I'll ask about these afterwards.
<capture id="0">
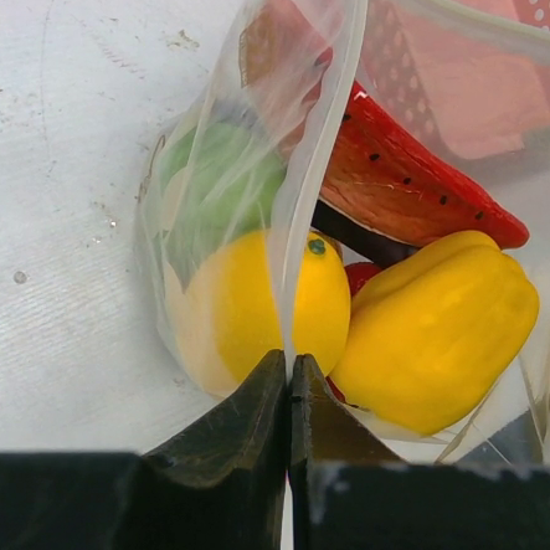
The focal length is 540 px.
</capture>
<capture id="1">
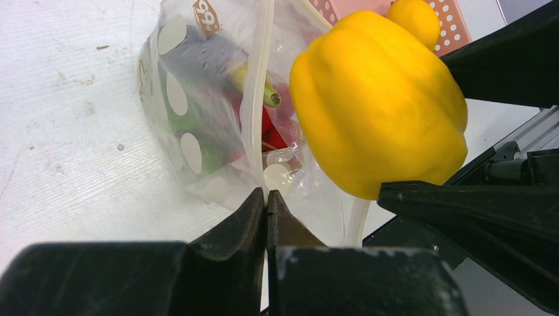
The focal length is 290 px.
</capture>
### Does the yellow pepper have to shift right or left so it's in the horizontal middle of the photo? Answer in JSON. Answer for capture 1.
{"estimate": "left"}

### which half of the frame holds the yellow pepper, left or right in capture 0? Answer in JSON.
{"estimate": "right"}

